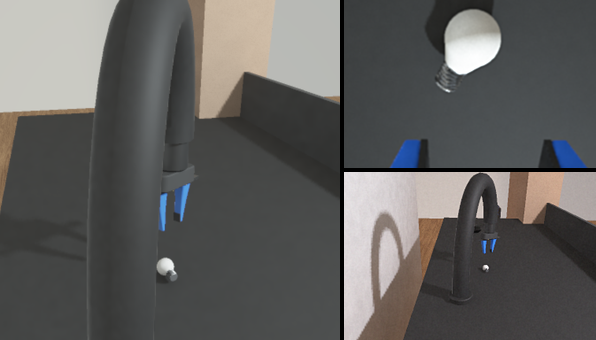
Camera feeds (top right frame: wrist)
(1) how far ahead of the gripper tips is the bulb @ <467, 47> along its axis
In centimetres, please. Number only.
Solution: 6.2
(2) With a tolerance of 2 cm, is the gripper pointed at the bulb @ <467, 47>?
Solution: Yep.
